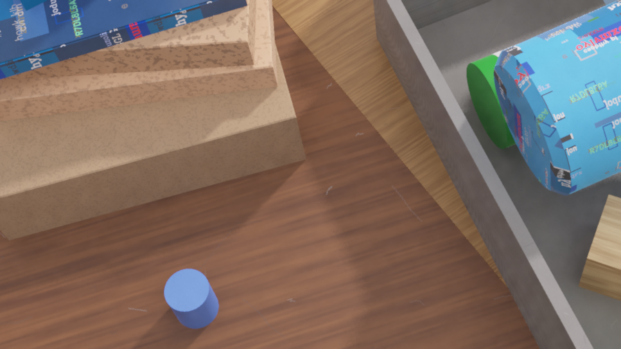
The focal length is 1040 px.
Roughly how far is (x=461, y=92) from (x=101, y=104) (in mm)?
237

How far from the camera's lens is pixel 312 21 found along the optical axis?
74.2 centimetres

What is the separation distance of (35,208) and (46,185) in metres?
0.028

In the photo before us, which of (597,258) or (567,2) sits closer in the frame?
(597,258)

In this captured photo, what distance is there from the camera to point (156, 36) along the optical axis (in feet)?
2.037

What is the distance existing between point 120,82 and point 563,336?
0.990 ft

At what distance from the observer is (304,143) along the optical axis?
27.43 inches

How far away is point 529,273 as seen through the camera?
1.868 ft

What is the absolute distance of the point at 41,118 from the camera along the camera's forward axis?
66.2 cm

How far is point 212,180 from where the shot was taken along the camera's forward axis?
68.4 centimetres

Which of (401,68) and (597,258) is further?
(401,68)

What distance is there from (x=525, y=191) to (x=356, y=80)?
5.52 inches

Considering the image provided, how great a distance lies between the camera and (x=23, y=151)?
0.652 metres

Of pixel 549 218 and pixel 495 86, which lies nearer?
pixel 495 86

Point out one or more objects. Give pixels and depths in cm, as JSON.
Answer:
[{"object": "cap", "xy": [191, 298], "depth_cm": 62.0}]

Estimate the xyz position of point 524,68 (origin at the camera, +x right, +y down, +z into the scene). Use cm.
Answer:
(11.2, -5.6, 54.7)

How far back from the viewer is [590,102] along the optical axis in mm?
535

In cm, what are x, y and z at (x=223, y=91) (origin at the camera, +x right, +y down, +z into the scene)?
(-5.5, -5.2, 65.3)
